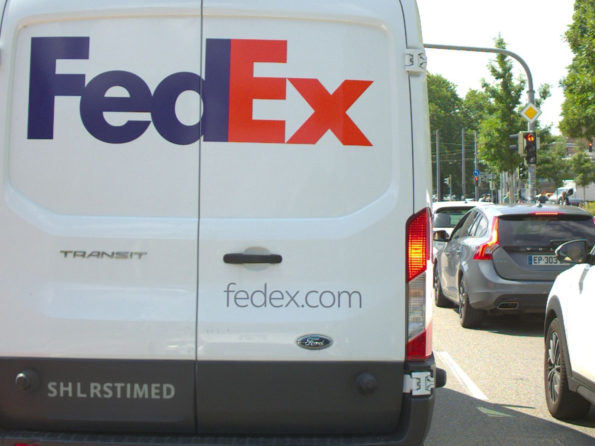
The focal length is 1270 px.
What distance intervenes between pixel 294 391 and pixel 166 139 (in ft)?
3.73

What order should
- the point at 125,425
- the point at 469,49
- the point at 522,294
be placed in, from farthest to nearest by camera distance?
the point at 469,49, the point at 522,294, the point at 125,425

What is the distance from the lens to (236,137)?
17.1 feet

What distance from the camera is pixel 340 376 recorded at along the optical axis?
5069 mm

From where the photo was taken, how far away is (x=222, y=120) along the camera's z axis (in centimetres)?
518

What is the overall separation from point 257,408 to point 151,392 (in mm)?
429

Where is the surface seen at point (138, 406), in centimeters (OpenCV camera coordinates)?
(-66, 75, 524)

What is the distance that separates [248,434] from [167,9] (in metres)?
1.75

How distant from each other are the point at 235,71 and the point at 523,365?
7.27 m

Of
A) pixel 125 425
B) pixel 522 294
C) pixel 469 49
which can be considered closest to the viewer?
pixel 125 425

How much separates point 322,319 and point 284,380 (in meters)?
0.29

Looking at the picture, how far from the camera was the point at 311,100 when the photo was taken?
525 cm

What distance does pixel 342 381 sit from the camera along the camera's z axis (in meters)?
5.10

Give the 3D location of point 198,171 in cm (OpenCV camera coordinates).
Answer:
(-41, -21, 523)

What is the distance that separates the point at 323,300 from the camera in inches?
203

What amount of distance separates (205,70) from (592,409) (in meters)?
4.49

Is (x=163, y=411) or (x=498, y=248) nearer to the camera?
(x=163, y=411)

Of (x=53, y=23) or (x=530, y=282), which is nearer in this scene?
(x=53, y=23)

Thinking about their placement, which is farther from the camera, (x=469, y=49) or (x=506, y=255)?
(x=469, y=49)

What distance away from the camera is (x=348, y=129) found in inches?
207

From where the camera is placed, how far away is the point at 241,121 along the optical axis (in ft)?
17.0

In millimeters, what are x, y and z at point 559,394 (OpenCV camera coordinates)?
(1831, 1190, 8926)

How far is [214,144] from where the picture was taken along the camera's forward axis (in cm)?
519
